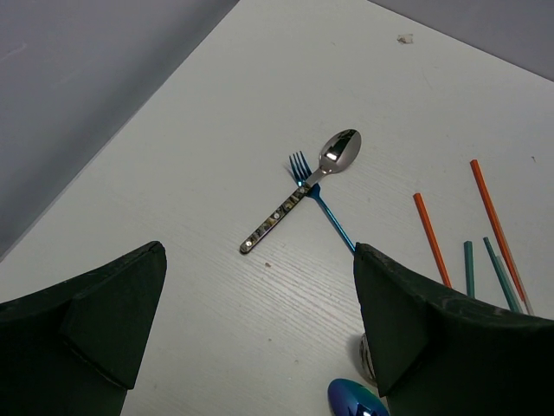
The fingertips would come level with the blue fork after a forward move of 9 inches.
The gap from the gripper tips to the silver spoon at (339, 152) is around 12 inches.
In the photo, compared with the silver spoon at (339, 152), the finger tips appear lower.
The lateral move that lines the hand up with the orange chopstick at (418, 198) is 8 inches to the right.
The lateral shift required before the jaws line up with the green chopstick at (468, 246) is 10 inches to the right.
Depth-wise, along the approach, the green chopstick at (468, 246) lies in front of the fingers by 6 inches.
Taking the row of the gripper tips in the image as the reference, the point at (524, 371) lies below it.
